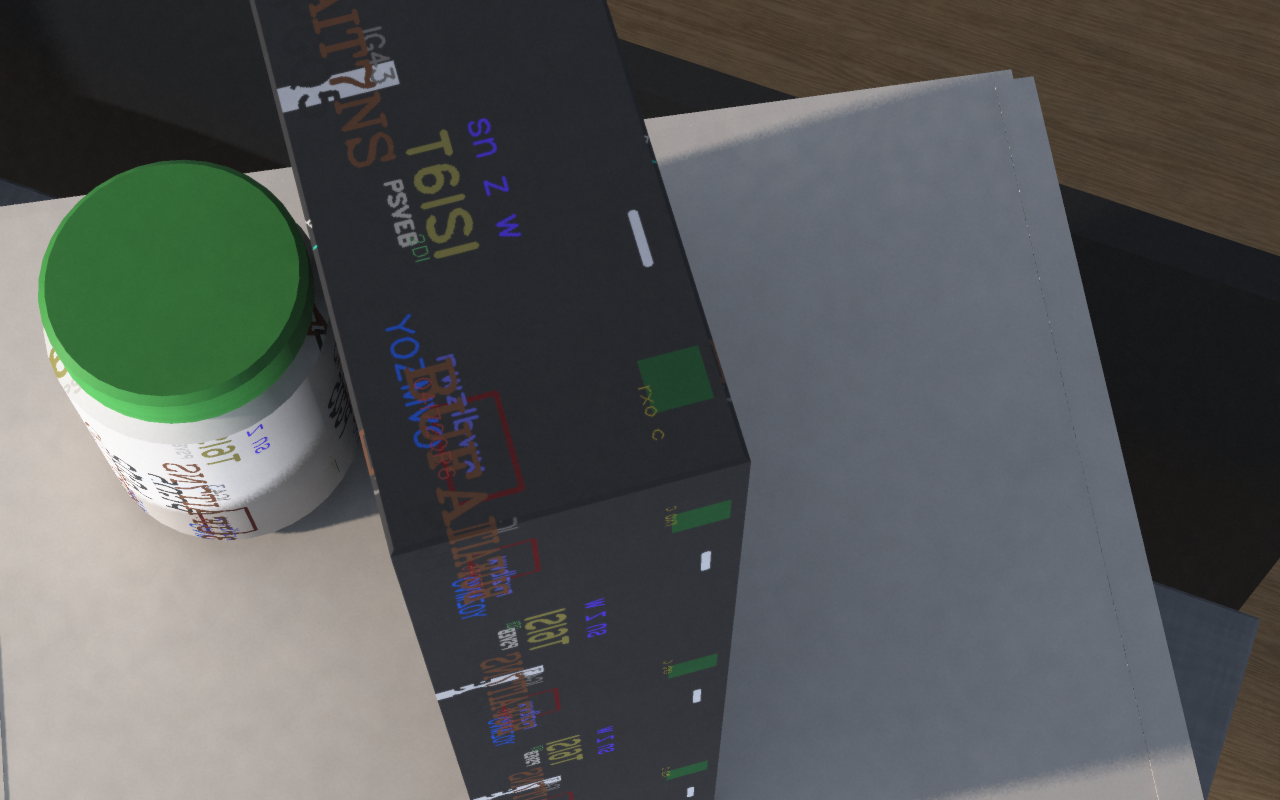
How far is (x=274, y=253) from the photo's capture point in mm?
591

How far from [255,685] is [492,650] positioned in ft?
0.776

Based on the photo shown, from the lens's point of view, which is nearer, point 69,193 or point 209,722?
point 209,722

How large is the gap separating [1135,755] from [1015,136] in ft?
0.603

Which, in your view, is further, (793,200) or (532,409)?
(793,200)

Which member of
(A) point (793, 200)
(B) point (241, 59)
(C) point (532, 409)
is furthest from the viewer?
(B) point (241, 59)

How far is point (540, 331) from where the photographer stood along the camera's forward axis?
385 millimetres

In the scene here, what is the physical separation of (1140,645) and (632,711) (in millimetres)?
206

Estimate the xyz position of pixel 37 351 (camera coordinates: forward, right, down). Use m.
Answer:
(0.691, -0.169, -0.014)

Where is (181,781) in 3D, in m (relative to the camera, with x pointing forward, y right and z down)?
(0.646, -0.121, 0.100)

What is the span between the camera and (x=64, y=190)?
4.620 ft

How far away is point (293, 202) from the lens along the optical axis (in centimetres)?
70.7

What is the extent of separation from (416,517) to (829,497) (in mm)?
312

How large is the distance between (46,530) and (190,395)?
11.5cm

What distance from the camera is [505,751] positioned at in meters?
0.504

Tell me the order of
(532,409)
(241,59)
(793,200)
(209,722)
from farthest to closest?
(241,59)
(793,200)
(209,722)
(532,409)

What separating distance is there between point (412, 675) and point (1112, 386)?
0.555 metres

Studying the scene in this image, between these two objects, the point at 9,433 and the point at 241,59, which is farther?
the point at 241,59

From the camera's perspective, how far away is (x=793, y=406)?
2.242ft

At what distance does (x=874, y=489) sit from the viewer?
0.674m

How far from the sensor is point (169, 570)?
0.667m

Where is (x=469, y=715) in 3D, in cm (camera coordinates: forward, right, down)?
(47.0, -3.3, 6.0)

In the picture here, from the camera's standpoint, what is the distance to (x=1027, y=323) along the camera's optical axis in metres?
0.692
